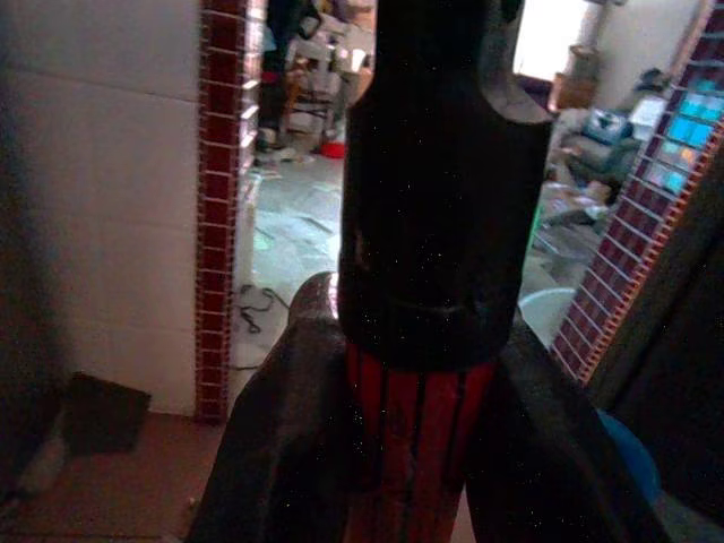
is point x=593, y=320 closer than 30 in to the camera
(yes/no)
no
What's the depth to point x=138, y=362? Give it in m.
approximately 0.948 m
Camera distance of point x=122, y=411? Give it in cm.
approximately 94.2 cm
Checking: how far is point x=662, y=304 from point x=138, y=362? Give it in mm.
approximately 1109 mm
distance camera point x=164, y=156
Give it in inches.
approximately 30.7 in
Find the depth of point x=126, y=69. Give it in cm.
approximately 71.0 cm
